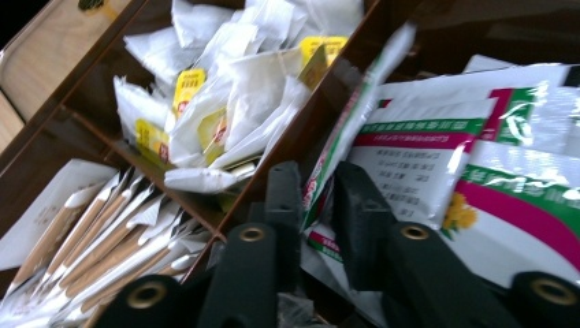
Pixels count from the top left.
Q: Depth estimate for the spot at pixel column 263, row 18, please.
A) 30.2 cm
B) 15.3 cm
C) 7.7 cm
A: B
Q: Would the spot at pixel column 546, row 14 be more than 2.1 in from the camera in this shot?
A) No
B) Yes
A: B
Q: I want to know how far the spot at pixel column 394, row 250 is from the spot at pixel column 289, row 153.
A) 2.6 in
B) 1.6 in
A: A
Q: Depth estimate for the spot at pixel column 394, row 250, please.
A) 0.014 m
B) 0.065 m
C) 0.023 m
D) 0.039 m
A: B
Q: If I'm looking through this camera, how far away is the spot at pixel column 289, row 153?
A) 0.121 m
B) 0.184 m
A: A
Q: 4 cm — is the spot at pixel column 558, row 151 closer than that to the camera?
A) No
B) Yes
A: A
